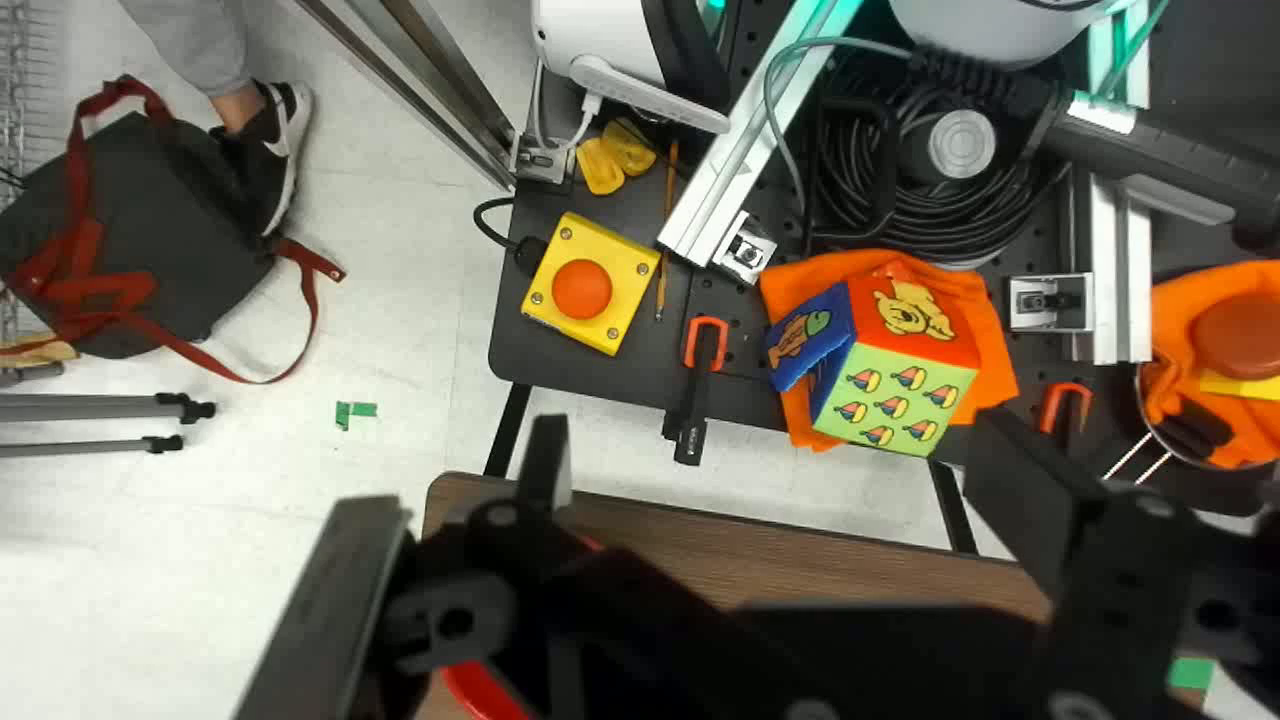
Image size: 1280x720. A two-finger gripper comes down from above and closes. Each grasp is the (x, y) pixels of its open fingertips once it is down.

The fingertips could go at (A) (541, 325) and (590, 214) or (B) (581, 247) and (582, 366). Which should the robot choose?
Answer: A

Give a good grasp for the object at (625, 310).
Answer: [[538, 258], [648, 310]]

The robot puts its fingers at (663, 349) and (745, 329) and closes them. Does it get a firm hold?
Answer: No

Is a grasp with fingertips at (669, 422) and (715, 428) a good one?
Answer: Yes

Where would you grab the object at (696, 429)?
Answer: [[671, 384], [721, 391]]

